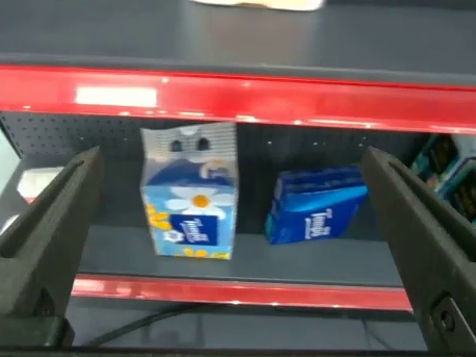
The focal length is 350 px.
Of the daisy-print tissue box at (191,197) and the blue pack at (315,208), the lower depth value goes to the daisy-print tissue box.
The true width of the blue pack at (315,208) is 16.0 centimetres.
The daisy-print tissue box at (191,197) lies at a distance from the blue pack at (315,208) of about 22.6 centimetres.
